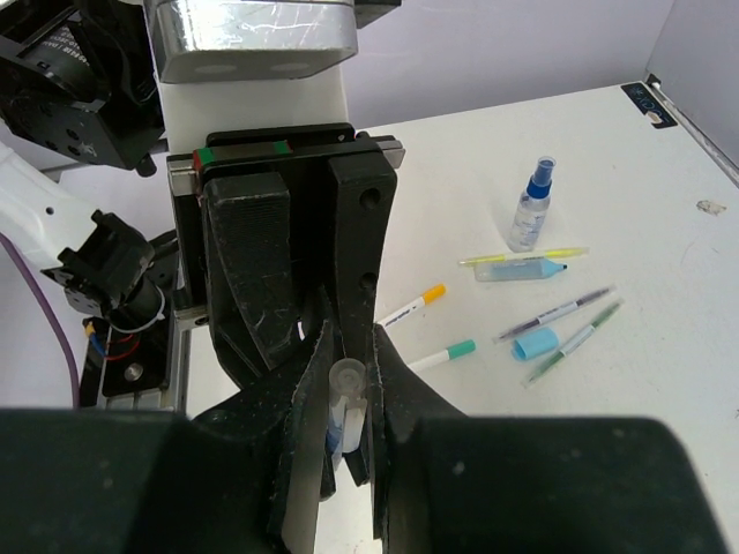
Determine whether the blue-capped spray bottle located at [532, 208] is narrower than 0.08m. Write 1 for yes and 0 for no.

1

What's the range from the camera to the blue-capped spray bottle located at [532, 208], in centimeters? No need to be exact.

48

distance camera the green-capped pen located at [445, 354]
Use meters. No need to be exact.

0.47

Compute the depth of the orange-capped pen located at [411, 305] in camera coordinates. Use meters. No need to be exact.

0.51

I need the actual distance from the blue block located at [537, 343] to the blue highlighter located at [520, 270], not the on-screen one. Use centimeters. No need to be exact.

10

